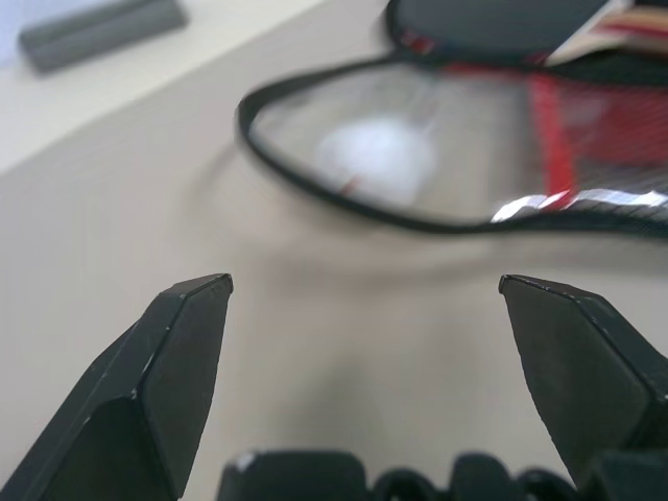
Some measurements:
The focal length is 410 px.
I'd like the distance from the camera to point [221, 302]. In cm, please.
9.6cm.

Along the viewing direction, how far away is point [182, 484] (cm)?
The depth is 6.9cm.

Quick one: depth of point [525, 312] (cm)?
It's 9.3cm away.

